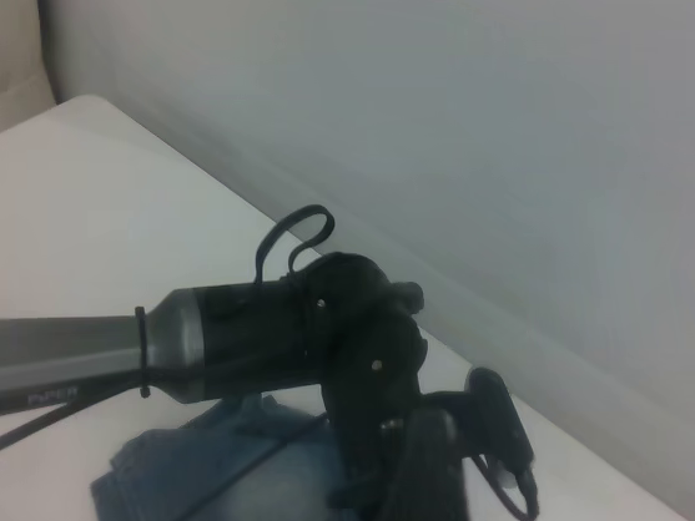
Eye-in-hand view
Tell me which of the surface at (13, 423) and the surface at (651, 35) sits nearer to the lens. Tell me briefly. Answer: Looks like the surface at (651, 35).
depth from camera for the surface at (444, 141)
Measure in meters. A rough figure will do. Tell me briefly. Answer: Roughly 0.76 m from the viewpoint.
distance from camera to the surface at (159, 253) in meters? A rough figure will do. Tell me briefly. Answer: The surface at (159, 253) sits about 0.85 m away.
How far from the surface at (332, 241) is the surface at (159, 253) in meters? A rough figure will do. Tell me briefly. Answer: Best guess: 0.23 m.
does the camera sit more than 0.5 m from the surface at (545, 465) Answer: yep
